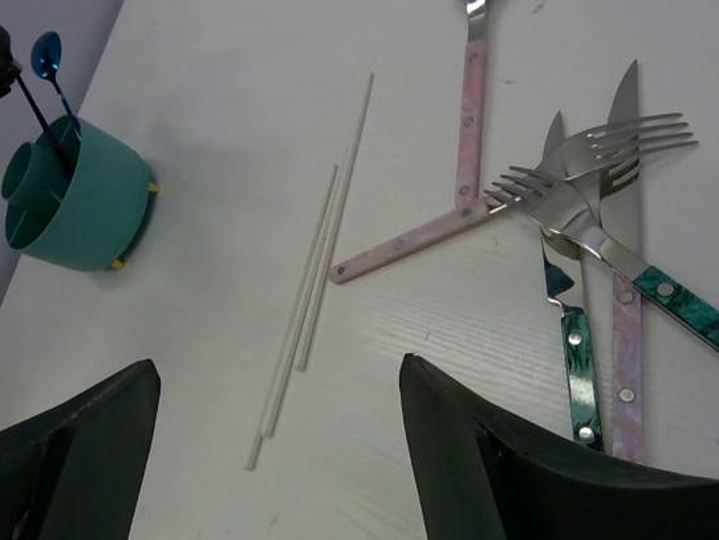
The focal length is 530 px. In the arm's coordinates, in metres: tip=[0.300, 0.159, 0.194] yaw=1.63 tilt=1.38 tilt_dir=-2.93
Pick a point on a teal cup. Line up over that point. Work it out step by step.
Teal cup: pixel (82, 199)
Where the gripper would land: (494, 449)
Error right in the image: about -0.299 m
Error up in the image: about 0.242 m
Image right, in the arm's axes = (cos(yaw), sin(yaw)) = (cos(1.63), sin(1.63)) = (-0.059, 0.998)
Image up, in the arm's axes = (-sin(yaw), cos(yaw)) = (-0.998, -0.059)
Move = error right * image right + error up * image up = -0.299 * (-0.059, 0.998) + 0.242 * (-0.998, -0.059) = (-0.224, -0.313) m
Goal = tip + move = (0.300, 0.159) + (-0.224, -0.313) = (0.076, -0.154) m
Distance to move = sqrt((-0.224)^2 + (-0.313)^2) = 0.385 m
Lined up before moving (within 0.02 m)? 0.385 >= 0.02, so no
